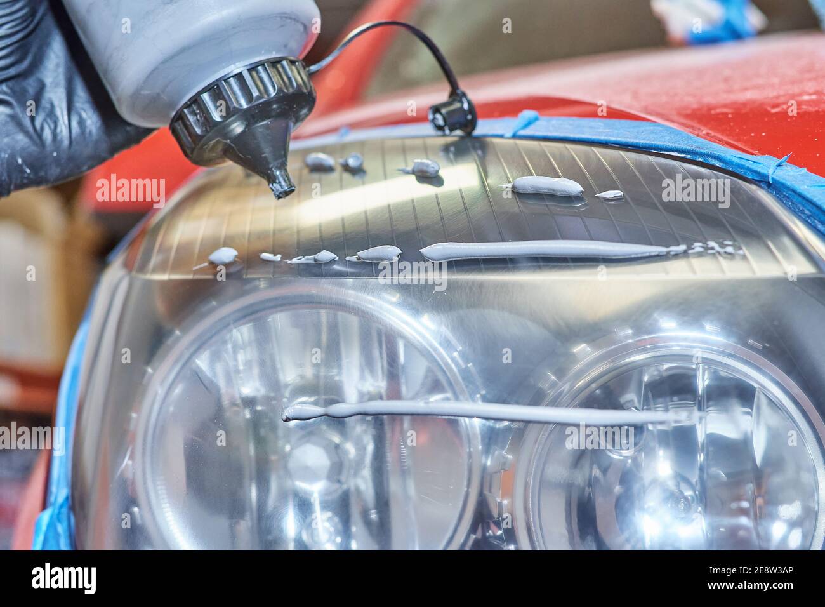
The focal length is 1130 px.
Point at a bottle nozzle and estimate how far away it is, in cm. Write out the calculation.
Position in the image: (249, 120)
Edge pixels: (184, 153), (312, 88)
Apparent size = √((312 − 184)² + (153 − 88)²) = 144 px
Actual size ≈ 5.0 cm
Depth = focal length × actual size ÷ apparent size = 1130 × 5.0 ÷ 144 = 39.2 cm
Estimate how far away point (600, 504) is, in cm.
39.9
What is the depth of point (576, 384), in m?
0.388
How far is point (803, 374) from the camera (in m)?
0.383
